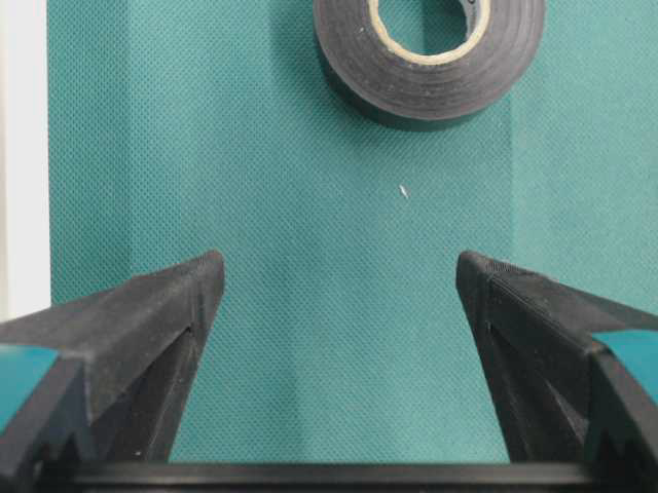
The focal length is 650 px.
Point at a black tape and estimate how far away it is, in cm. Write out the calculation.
Position in the image: (405, 89)
Edge pixels: (323, 64), (528, 64)
Size in the image = 528 - 323 = 205 px
Physical size ≈ 6.2 cm
Distance from the camera = focal length · physical size / size in the image = 650 · 6.2 / 205 = 19.7 cm
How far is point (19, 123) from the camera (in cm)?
16.4
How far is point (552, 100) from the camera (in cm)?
21.6
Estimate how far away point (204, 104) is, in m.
0.211
